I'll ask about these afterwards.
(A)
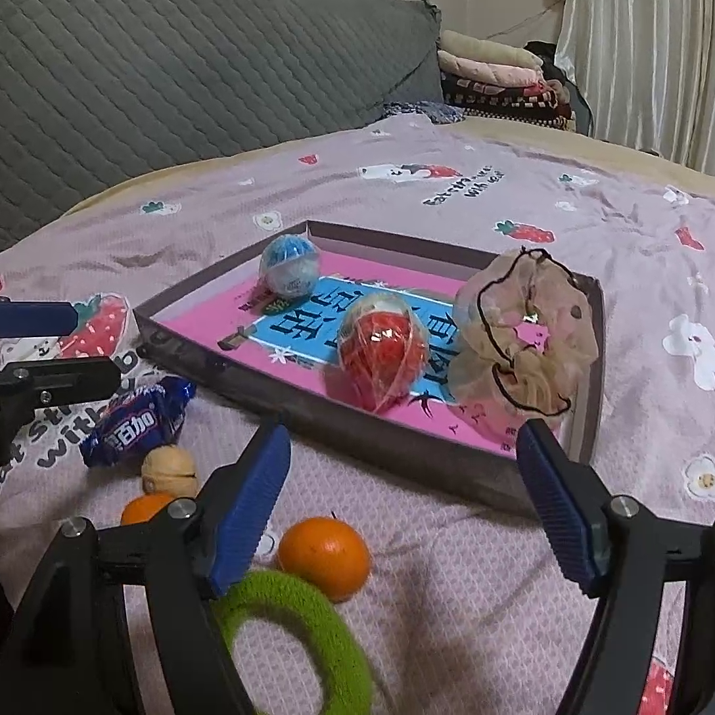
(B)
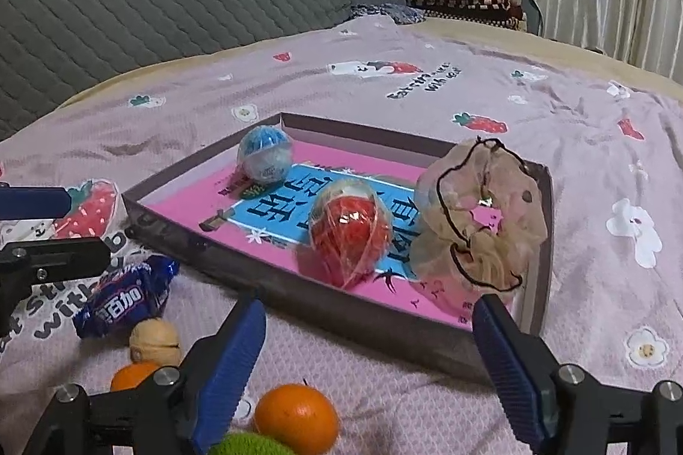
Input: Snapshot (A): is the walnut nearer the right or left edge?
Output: left
